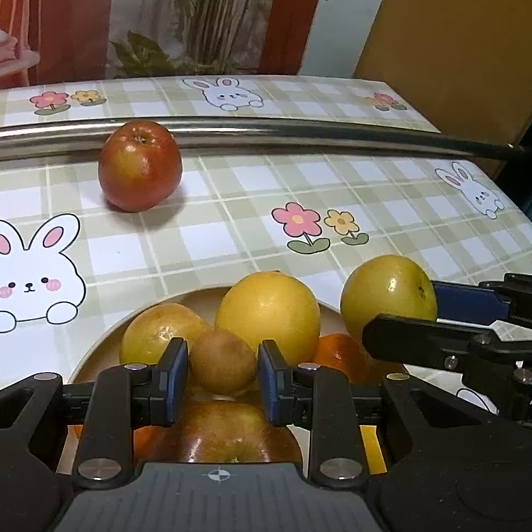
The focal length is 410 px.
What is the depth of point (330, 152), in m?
0.40
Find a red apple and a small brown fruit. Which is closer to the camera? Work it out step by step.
Red apple: at (141, 165), depth ≈ 26.0 cm
Small brown fruit: at (223, 360), depth ≈ 14.1 cm
Compare the depths: 14.1 < 26.0
Answer: small brown fruit
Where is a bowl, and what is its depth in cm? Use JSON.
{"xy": [97, 355], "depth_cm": 18.6}
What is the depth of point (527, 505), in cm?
4.0
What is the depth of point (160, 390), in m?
0.10
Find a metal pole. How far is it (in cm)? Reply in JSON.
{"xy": [283, 130], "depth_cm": 36.6}
